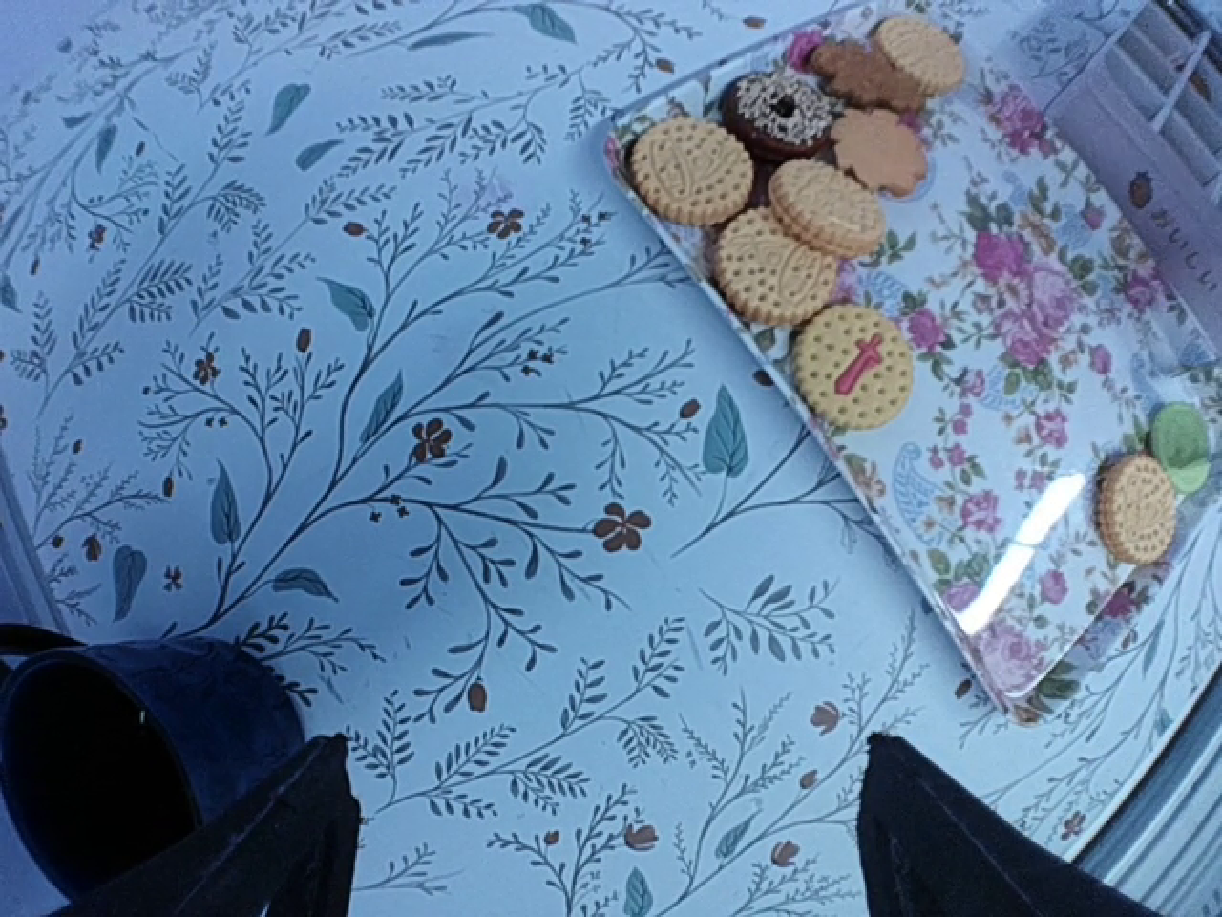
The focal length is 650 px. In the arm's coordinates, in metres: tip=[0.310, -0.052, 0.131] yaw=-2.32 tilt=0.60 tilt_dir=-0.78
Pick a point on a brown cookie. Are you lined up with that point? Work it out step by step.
Brown cookie: at (881, 151)
Going straight down, the gripper lands at: (600, 653)
Gap right in the image ≈ 0.117 m
Gap up in the image ≈ 0.195 m
Image right, in the arm's axes = (cos(yaw), sin(yaw)) = (cos(-2.32), sin(-2.32)) = (-0.681, -0.732)
Image up, in the arm's axes = (-sin(yaw), cos(yaw)) = (0.732, -0.681)
Move = gap right · image right + gap up · image up = 0.117 · (-0.681, -0.732) + 0.195 · (0.732, -0.681) = (0.063, -0.218) m
Target = tip + move = (0.310, -0.052) + (0.063, -0.218) = (0.373, -0.270) m
Distance to move = √(0.063² + (-0.218)²) = 0.227 m
Lined up (within 0.02 m)? 0.227 ≥ 0.02, so no
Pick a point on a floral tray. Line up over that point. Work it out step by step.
Floral tray: at (1033, 306)
Going straight down, the gripper lands at: (600, 653)
Gap right in the image ≈ 0.191 m
Gap up in the image ≈ 0.135 m
Image right, in the arm's axes = (cos(yaw), sin(yaw)) = (cos(-2.32), sin(-2.32)) = (-0.681, -0.732)
Image up, in the arm's axes = (-sin(yaw), cos(yaw)) = (0.732, -0.681)
Move = gap right · image right + gap up · image up = 0.191 · (-0.681, -0.732) + 0.135 · (0.732, -0.681) = (-0.031, -0.232) m
Target = tip + move = (0.310, -0.052) + (-0.031, -0.232) = (0.279, -0.284) m
Distance to move = √((-0.031)² + (-0.232)²) = 0.234 m
Lined up to begin with (within 0.02 m)? 0.234 ≥ 0.02, so no
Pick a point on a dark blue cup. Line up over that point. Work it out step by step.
Dark blue cup: at (134, 740)
Going straight down, the gripper lands at: (600, 653)
Gap right in the image ≈ -0.161 m
Gap up in the image ≈ -0.036 m
Image right, in the arm's axes = (cos(yaw), sin(yaw)) = (cos(-2.32), sin(-2.32)) = (-0.681, -0.732)
Image up, in the arm's axes = (-sin(yaw), cos(yaw)) = (0.732, -0.681)
Move = gap right · image right + gap up · image up = -0.161 · (-0.681, -0.732) + (-0.036) · (0.732, -0.681) = (0.083, 0.142) m
Target = tip + move = (0.310, -0.052) + (0.083, 0.142) = (0.393, 0.090) m
Distance to move = √(0.083² + 0.142²) = 0.164 m
Lined up to begin with (within 0.02 m)? 0.164 ≥ 0.02, so no
